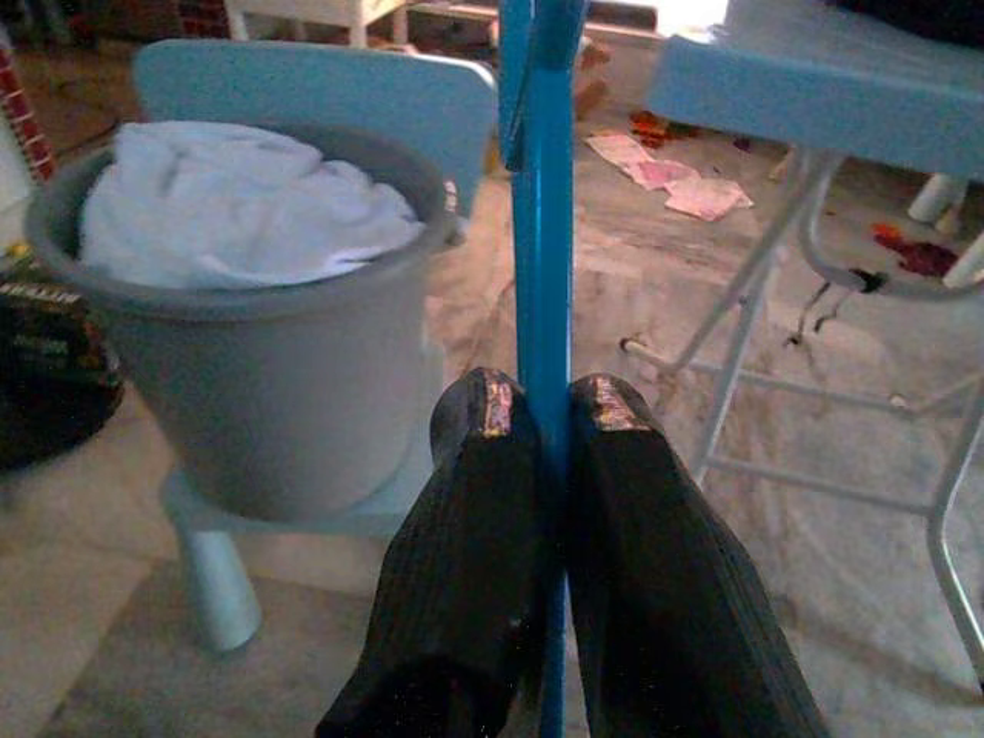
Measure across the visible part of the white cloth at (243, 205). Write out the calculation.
True size ≈ 24.7 cm
Endpoints: (85, 205), (408, 205)
Size in the image = 408 - 85 = 323 px
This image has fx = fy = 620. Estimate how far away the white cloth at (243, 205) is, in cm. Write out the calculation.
Depth = focal length * true size / size in the image = 620 * 24.7 / 323 = 47.4 cm
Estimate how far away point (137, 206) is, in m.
0.469
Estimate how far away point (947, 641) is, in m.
0.900
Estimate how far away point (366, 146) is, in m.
0.613
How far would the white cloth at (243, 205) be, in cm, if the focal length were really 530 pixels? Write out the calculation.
Depth = focal length * true size / size in the image = 530 * 24.7 / 323 = 40.5 cm
